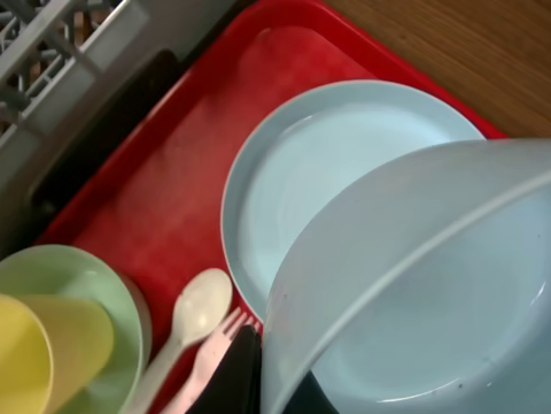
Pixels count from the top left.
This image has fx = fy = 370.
> farther from camera: point 390,365 than point 245,32? Reply YES or NO.
NO
